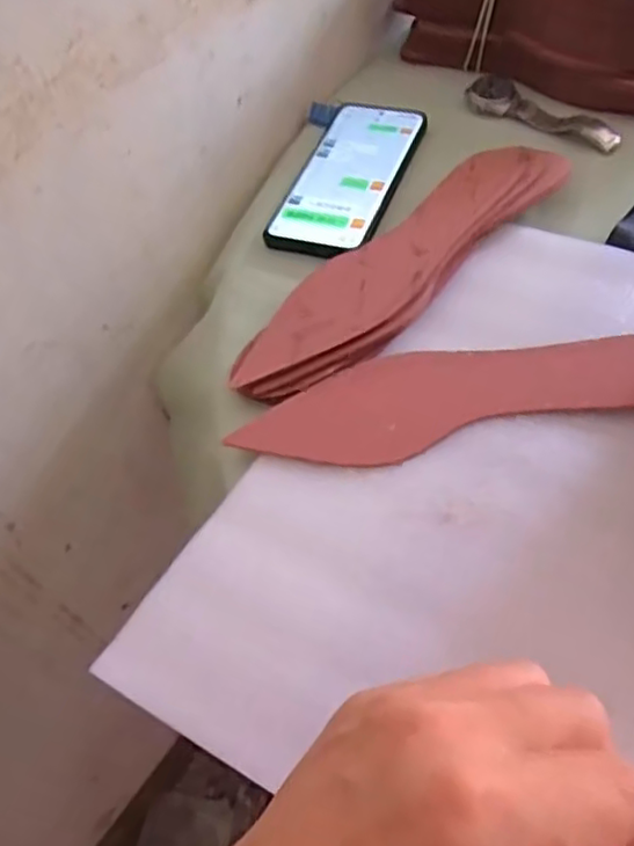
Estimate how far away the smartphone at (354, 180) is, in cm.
56.2
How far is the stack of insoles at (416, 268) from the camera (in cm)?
48.1
